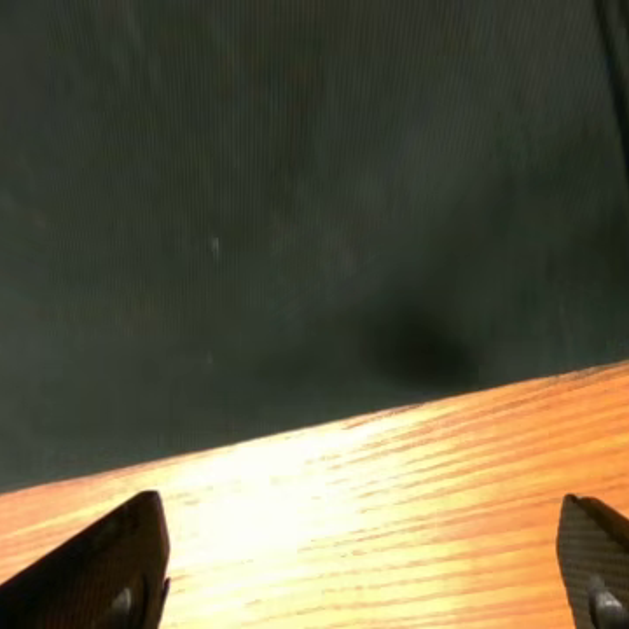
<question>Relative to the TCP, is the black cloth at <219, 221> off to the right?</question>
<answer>no</answer>
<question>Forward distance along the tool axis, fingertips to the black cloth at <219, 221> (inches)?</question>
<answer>2.2 in in the pointing direction.</answer>
